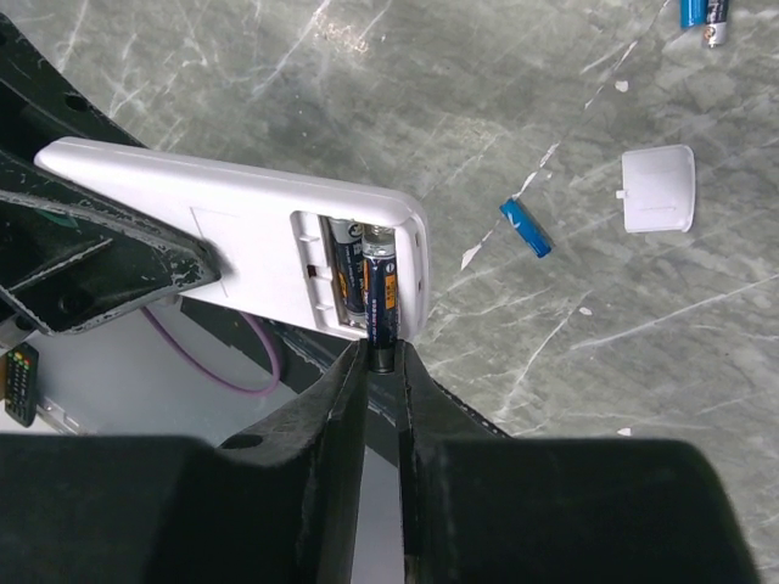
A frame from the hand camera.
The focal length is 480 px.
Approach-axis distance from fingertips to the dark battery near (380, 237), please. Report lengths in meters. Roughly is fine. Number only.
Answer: 0.01
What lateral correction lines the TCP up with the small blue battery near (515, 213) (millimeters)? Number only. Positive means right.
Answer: 78
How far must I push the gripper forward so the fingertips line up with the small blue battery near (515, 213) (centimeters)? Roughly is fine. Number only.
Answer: 15
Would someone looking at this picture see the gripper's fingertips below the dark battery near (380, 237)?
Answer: yes
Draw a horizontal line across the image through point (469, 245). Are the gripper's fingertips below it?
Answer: yes
